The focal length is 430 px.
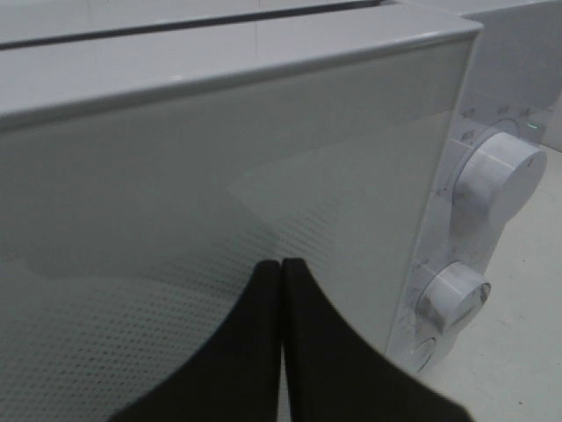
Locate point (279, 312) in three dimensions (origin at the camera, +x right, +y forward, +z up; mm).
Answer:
(0, 100, -28)

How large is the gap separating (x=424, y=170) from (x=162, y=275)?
0.092m

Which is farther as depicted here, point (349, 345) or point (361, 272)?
point (361, 272)

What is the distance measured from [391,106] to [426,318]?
0.118m

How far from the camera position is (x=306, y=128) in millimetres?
107

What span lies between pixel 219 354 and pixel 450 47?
100 millimetres

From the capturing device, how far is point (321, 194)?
0.122 meters

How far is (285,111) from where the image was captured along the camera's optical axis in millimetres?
101

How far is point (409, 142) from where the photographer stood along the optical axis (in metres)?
0.133

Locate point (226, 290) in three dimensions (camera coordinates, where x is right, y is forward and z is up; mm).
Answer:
(-14, 118, -27)

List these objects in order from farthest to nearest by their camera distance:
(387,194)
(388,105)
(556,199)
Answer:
(556,199)
(387,194)
(388,105)

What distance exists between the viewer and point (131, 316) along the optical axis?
0.340 feet

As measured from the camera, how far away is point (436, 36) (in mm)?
115

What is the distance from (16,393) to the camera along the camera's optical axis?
0.096 metres

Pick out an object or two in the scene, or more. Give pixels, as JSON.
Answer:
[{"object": "dotted door glass", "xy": [219, 167]}]

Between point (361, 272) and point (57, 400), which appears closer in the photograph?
point (57, 400)

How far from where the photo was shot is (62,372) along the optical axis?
0.100 m
